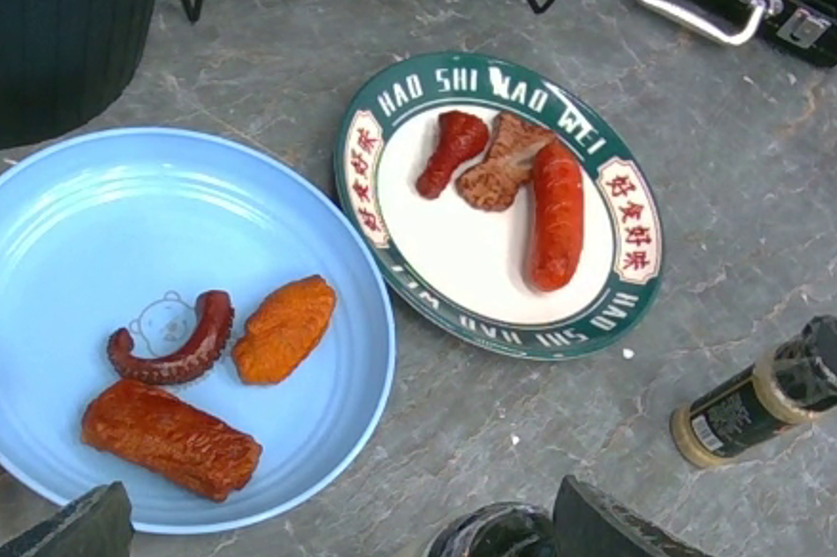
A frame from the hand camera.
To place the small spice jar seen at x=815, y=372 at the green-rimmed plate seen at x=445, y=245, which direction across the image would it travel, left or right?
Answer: Left.
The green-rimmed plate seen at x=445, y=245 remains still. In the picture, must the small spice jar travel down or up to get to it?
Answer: Up.
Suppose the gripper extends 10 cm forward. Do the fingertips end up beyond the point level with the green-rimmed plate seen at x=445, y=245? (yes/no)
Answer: No.
